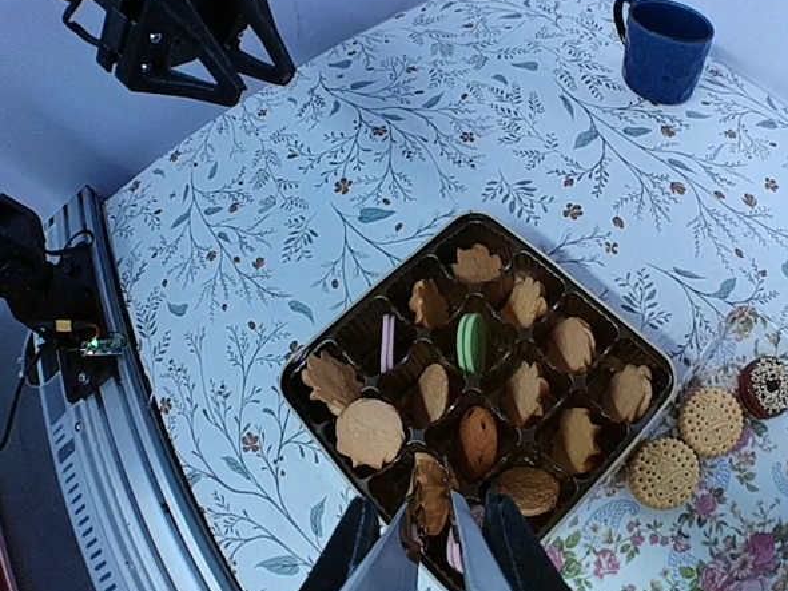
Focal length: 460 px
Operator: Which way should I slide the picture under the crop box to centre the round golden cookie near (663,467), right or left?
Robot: left
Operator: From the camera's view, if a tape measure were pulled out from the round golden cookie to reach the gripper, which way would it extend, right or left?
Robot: left
